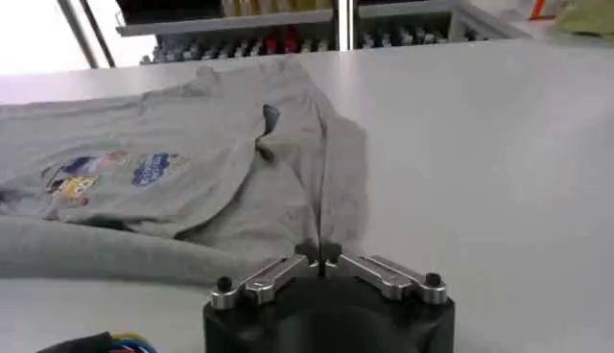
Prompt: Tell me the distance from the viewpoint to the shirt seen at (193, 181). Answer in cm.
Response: 31 cm

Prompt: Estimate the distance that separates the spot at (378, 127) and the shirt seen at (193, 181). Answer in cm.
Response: 21 cm

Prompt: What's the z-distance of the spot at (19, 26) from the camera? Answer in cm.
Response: 194 cm

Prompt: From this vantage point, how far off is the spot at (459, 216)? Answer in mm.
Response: 253 mm

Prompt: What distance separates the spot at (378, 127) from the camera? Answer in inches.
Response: 15 in

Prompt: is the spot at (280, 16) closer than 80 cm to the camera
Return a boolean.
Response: false

